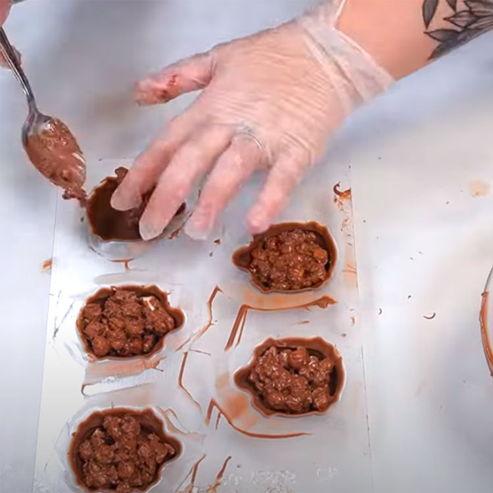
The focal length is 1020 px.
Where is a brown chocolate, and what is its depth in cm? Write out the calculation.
Pixel: (294, 376)
Edge pixels: (234, 380), (344, 373)
Span in the image = sqrt((344 - 234)**2 + (380 - 373)**2) = 110 px
Real span ~ 8.0 cm
Distance = focal length * real span / span in the image = 1020 * 8.0 / 110 = 74.2 cm
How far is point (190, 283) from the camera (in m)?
0.796
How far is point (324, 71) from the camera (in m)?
0.742
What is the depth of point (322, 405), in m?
0.738
